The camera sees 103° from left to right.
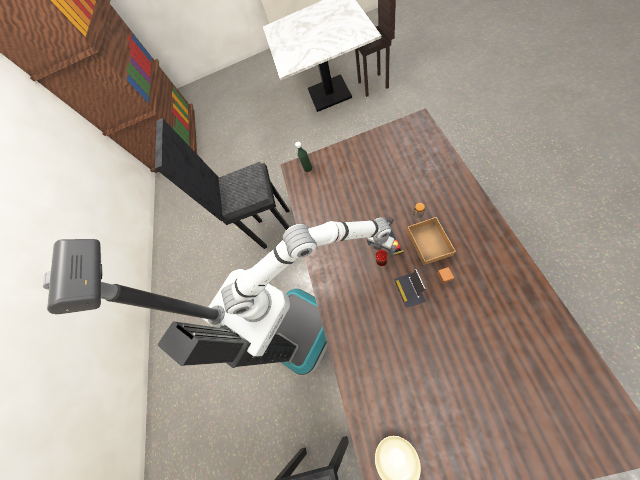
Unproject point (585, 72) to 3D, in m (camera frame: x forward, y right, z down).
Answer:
(2.393, 2.504, -1.580)

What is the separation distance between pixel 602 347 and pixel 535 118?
1.941m

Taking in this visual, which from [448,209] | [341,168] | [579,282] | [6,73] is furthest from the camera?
[6,73]

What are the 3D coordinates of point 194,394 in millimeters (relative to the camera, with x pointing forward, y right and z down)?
(2044, -1011, 1245)

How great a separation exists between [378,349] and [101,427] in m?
2.020

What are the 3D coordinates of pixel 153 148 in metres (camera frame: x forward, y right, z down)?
(2.936, -1.927, -1.059)

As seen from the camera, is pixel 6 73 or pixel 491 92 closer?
pixel 6 73

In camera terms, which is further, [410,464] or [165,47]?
[165,47]

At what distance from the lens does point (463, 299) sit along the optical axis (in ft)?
3.725

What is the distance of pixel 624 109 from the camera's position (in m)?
2.165

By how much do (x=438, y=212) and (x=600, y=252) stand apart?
1.464m

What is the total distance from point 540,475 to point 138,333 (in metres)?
2.734

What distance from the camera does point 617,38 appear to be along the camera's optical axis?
96.87 inches

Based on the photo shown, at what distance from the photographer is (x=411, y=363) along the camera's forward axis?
1.084m

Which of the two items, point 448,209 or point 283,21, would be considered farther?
point 283,21

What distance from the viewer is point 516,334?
1041 mm

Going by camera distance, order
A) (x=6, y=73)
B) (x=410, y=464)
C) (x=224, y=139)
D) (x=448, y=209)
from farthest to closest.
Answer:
(x=224, y=139), (x=6, y=73), (x=448, y=209), (x=410, y=464)

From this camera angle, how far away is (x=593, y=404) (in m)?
0.909

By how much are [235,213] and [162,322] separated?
4.596ft

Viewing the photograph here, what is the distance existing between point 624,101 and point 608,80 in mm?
277

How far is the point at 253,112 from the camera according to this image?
128.73 inches

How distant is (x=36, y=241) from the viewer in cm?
174.0

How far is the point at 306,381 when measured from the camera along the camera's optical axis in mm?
1896
